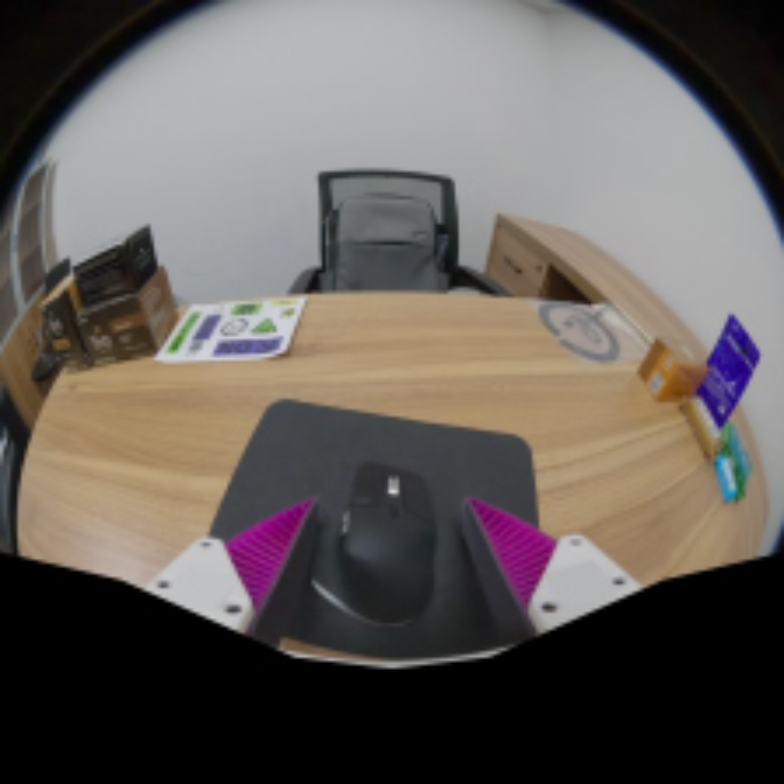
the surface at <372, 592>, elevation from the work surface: 3.5 centimeters
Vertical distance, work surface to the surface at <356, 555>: 4.5 centimeters
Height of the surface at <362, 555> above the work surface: 4.5 centimeters
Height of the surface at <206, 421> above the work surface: 0.0 centimeters
